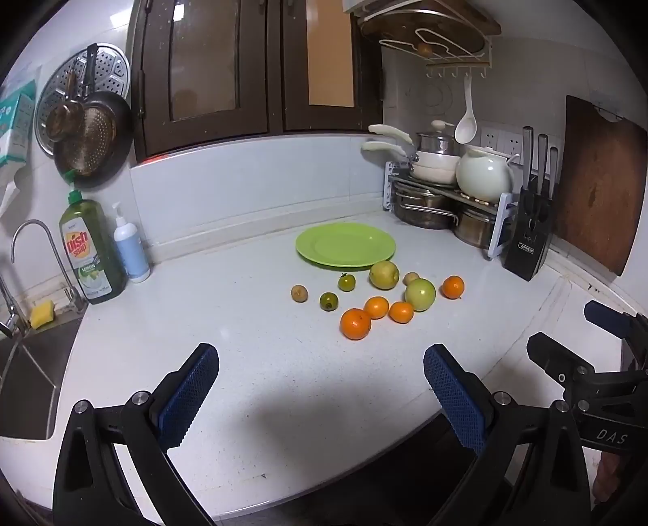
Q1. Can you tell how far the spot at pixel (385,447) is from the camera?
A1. 19.8 cm

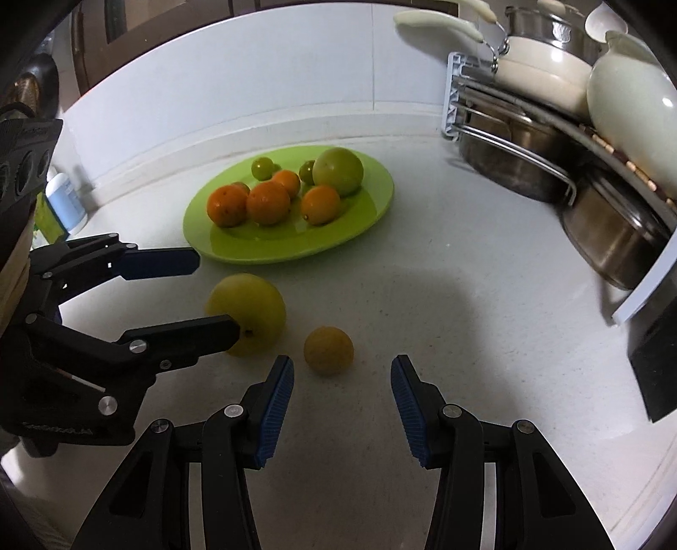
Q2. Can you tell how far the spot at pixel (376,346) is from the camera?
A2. 15.9 cm

